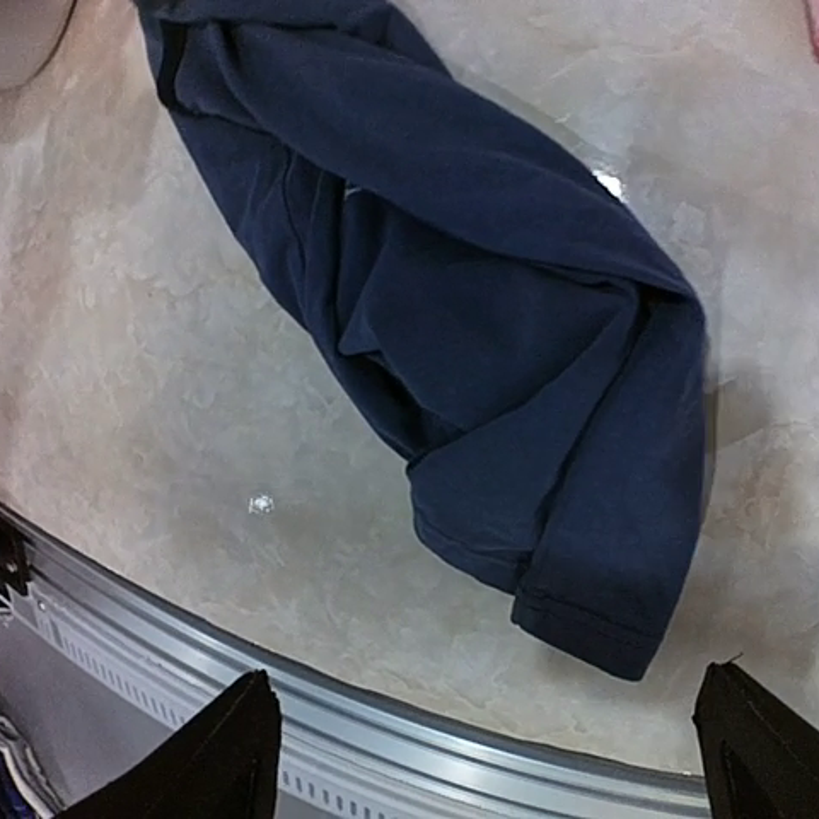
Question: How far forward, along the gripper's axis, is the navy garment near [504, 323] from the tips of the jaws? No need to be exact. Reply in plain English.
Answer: The fingertips would draw even with the navy garment near [504, 323] after a forward move of 120 mm.

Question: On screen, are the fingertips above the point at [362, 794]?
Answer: Yes.

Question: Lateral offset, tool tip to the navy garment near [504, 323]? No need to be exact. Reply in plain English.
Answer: Laterally, the navy garment near [504, 323] lies away from the gripper tips by 7 mm to the right.

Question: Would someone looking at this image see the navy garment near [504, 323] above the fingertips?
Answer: Yes.

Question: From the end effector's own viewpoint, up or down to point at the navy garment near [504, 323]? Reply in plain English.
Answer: In this camera frame, the fingers aim at the navy garment near [504, 323] once they move up.

